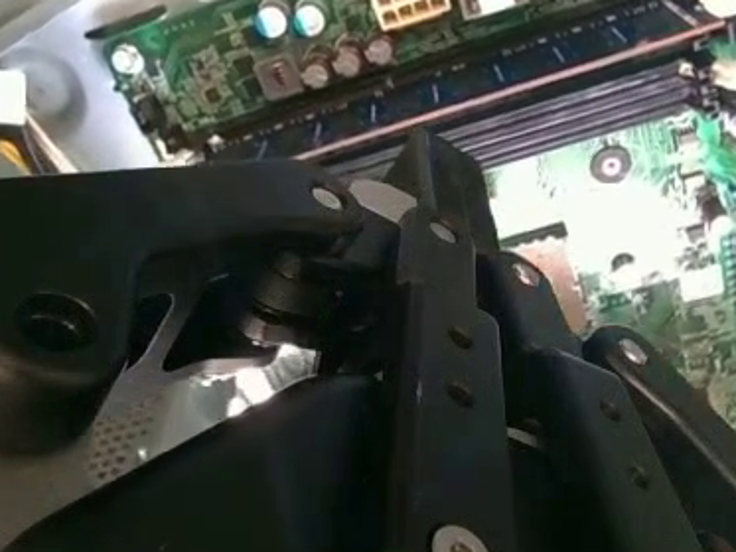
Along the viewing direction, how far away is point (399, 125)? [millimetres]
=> Around 182 millimetres.
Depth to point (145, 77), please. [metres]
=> Around 0.215 metres.
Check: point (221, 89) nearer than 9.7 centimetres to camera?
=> No.
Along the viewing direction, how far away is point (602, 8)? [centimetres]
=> Around 19.0 centimetres.
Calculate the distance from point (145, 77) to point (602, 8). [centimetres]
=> Around 12.5 centimetres.
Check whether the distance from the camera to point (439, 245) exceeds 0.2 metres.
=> No.
